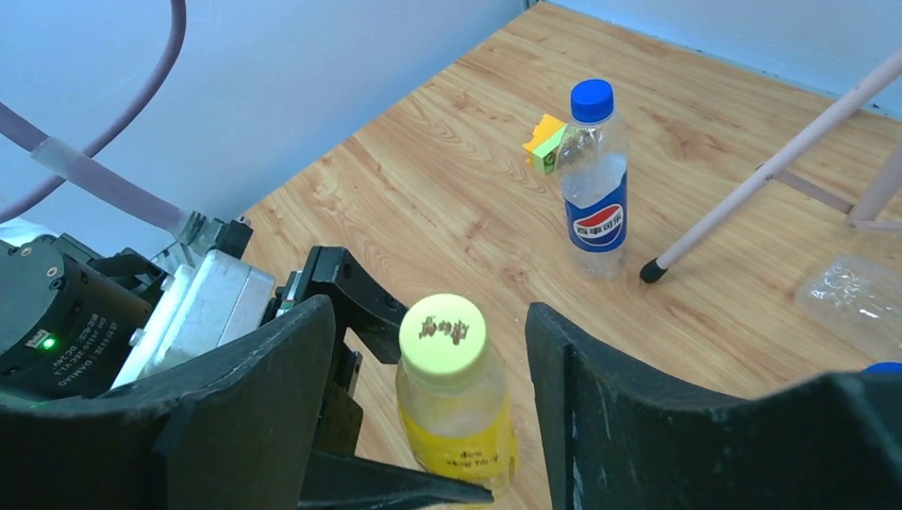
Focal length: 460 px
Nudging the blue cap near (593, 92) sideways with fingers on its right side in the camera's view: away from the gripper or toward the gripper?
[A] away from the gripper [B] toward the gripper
[B] toward the gripper

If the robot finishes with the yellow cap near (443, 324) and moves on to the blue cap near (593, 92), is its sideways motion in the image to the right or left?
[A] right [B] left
[A] right

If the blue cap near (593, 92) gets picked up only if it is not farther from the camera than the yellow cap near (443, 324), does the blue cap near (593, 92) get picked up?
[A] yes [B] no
[B] no

